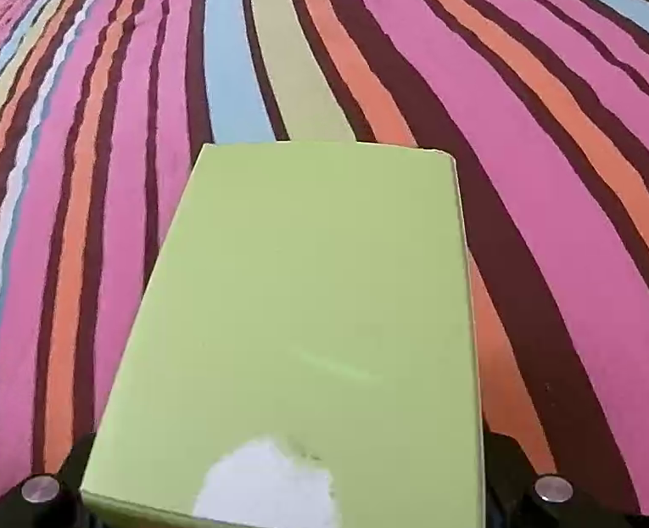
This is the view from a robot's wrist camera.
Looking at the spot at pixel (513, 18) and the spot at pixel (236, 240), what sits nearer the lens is the spot at pixel (236, 240).
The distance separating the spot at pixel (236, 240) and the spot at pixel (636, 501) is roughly 142 mm.
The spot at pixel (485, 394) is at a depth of 164 mm.
